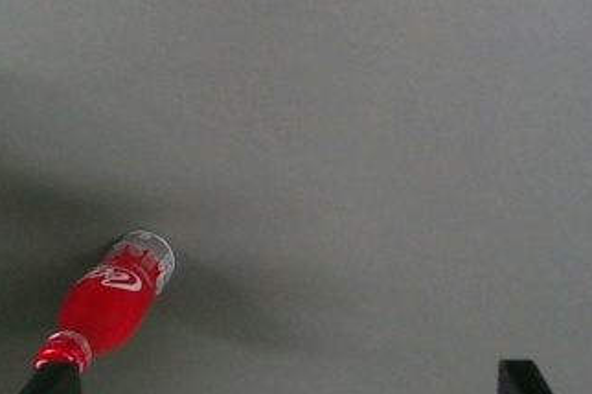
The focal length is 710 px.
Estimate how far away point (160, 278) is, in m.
0.553
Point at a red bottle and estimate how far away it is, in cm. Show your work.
Position in the image: (107, 304)
Edges: (74, 286), (137, 327)
Apparent size = √((137 − 74)² + (327 − 286)²) = 75 px
Physical size ≈ 5.1 cm
Distance = focal length × physical size / apparent size = 710 × 5.1 / 75 = 48.3 cm
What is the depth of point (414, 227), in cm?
59.1
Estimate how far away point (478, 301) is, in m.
0.600
